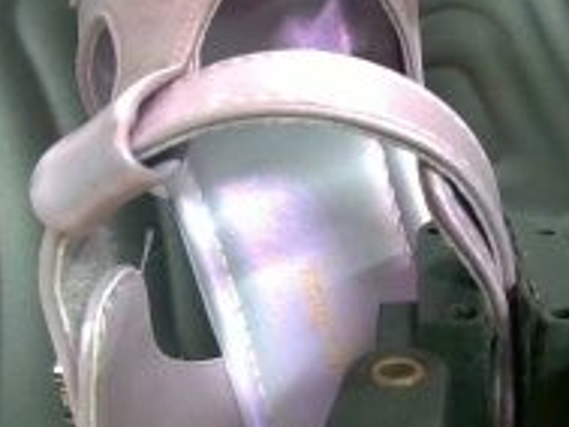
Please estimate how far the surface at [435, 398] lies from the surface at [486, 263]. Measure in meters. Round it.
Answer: 0.03
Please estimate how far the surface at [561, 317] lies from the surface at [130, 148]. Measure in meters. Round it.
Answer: 0.06
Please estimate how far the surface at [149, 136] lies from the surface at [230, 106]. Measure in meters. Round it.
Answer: 0.01
